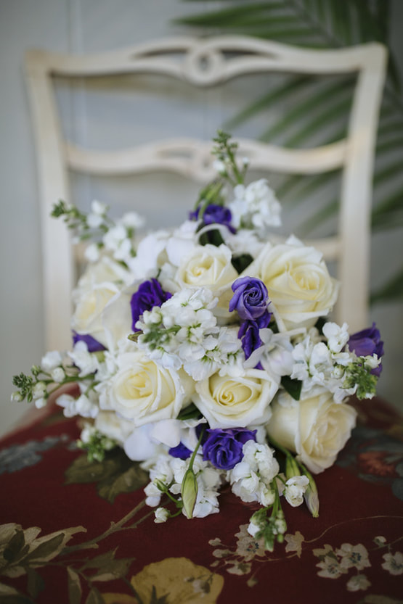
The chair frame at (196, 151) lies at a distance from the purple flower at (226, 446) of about 17.9 inches.
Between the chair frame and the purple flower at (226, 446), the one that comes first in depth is the purple flower.
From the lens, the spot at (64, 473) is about 20.7 inches away.
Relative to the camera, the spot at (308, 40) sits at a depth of 35.7 inches.
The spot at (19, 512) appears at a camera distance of 18.4 inches.
